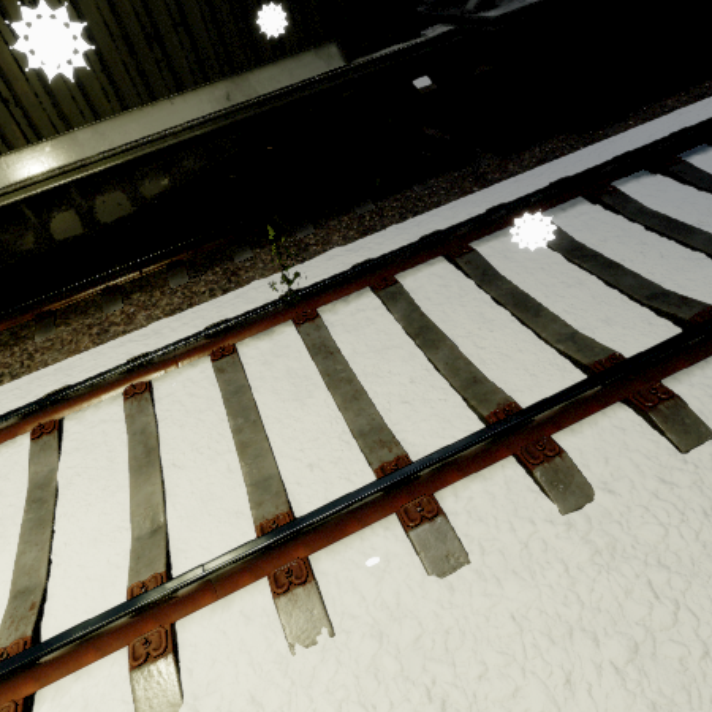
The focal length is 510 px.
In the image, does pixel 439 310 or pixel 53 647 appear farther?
pixel 439 310

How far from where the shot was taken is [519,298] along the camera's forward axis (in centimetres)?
404

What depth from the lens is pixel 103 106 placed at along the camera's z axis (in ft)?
15.3

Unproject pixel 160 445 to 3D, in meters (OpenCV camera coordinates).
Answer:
(-1.46, 0.66, 3.75)

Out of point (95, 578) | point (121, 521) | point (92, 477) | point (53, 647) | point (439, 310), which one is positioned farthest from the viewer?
point (439, 310)

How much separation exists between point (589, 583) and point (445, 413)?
1245 millimetres

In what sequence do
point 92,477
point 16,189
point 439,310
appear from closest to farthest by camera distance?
point 92,477 < point 439,310 < point 16,189

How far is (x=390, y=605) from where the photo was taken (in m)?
2.59

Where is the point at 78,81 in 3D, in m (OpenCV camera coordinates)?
(-2.58, -2.55, 4.45)

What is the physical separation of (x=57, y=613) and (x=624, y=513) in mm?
3153

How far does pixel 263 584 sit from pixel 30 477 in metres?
2.19

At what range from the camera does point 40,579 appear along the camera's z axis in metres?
3.09

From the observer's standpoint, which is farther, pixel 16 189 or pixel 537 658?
pixel 16 189

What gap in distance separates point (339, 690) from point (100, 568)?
1.64 m

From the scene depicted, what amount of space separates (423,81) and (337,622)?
9821 mm

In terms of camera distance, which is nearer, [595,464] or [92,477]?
[595,464]

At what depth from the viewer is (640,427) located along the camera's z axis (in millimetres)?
2994

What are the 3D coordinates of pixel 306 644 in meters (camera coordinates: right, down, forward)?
(-0.25, 1.39, 2.53)

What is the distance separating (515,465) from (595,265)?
6.75 ft

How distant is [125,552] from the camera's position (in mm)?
3124

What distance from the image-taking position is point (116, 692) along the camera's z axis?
8.30 ft

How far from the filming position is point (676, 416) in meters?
2.95

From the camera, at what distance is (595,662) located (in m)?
2.31
